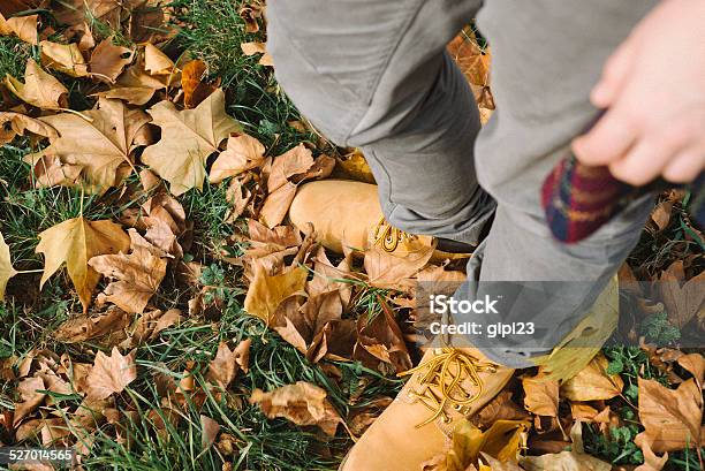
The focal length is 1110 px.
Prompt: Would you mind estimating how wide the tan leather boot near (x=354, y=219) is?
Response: roughly 0.10 m

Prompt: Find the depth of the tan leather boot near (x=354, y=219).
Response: roughly 1.49 m

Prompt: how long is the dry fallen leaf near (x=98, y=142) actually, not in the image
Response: roughly 0.18 m

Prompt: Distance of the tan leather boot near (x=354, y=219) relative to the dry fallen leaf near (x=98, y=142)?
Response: roughly 0.40 m

